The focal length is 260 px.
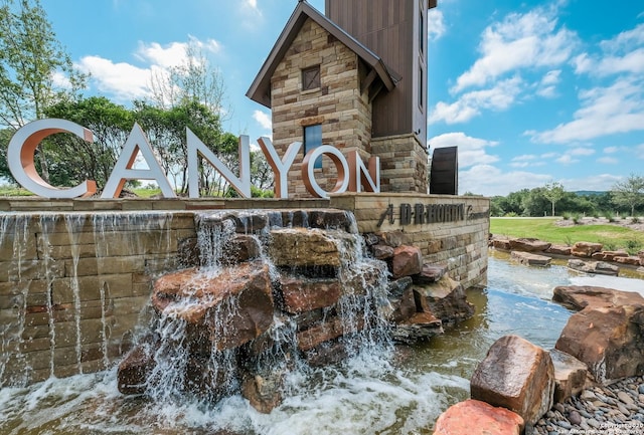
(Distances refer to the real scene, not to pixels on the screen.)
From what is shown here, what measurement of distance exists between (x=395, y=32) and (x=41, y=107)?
56.7 ft

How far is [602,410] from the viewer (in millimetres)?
2809

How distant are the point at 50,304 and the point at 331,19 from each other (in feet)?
47.4

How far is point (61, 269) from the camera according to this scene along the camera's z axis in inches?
140

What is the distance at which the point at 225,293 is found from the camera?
3.10 meters

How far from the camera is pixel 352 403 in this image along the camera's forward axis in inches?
123

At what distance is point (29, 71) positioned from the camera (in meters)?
12.4

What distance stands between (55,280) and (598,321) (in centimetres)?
758

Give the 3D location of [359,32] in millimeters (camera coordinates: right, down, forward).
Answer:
(1691, -8295, 11617)

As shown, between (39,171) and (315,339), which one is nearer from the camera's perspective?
(315,339)

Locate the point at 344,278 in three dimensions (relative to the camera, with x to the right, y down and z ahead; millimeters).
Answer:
(358, 971, 4102)

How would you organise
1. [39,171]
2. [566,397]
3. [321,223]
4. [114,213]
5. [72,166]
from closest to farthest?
[566,397] → [114,213] → [321,223] → [72,166] → [39,171]

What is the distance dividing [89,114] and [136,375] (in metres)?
13.2

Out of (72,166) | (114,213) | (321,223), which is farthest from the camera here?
(72,166)

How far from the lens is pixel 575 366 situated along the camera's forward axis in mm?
3232

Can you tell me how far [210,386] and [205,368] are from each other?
215 millimetres

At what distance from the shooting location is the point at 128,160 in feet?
17.3

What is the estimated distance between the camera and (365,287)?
4.27m

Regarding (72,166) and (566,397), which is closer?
(566,397)

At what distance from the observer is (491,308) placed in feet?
21.4

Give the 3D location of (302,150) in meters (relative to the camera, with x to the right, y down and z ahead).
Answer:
(-0.83, -2.86, 11.02)

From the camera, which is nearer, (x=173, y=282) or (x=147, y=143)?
(x=173, y=282)

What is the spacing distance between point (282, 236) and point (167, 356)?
212 cm
